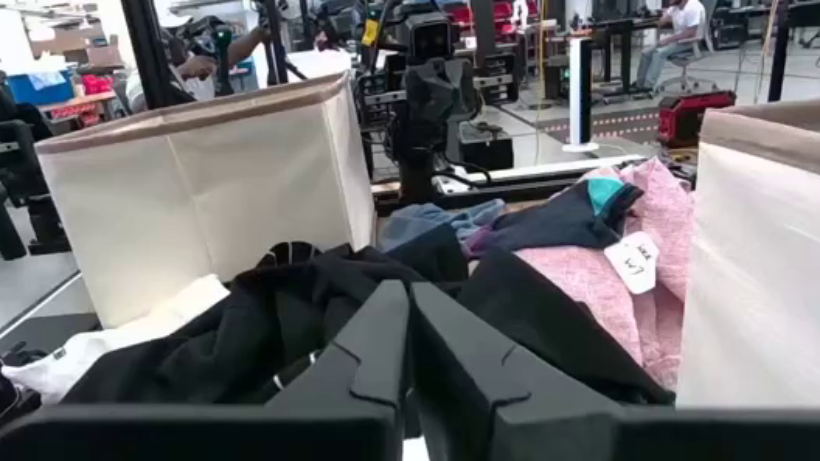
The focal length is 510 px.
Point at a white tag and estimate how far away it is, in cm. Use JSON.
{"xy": [632, 255], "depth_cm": 40.2}
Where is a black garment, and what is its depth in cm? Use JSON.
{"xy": [556, 224], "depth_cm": 45.9}
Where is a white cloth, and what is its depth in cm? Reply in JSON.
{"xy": [53, 373], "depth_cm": 41.7}
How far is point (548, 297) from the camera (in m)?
0.288
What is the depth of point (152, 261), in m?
0.497
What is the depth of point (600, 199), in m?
0.453
